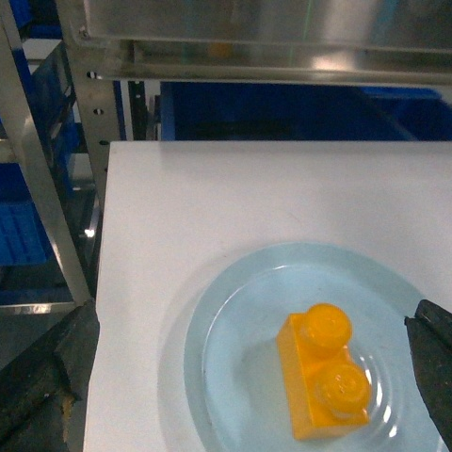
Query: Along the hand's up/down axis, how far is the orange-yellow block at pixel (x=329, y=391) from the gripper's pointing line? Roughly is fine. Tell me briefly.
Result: Roughly 9 cm down.
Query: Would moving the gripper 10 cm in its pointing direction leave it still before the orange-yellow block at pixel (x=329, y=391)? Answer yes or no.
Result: No.
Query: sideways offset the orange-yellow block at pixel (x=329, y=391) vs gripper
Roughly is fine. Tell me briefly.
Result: 5 cm to the right, more or less.
